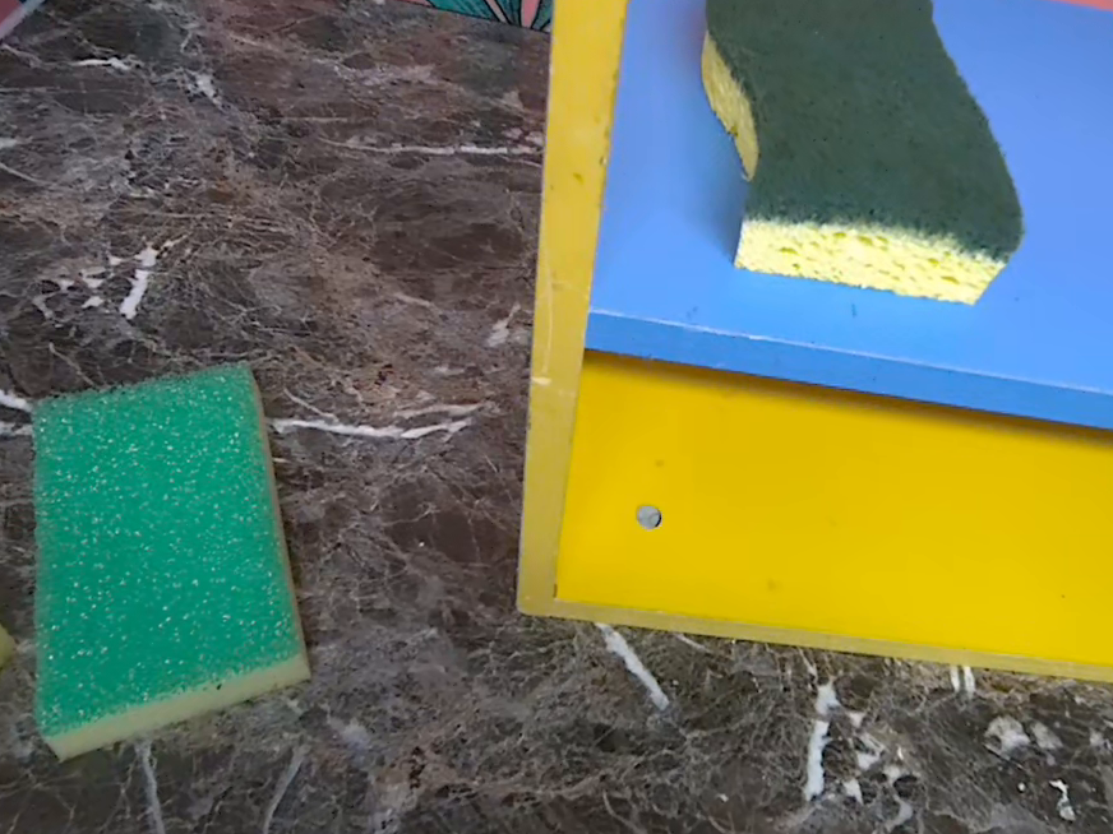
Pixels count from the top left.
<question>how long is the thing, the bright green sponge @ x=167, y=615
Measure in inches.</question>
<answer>4.5in</answer>
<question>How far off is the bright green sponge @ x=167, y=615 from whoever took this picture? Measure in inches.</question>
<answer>10.3in</answer>
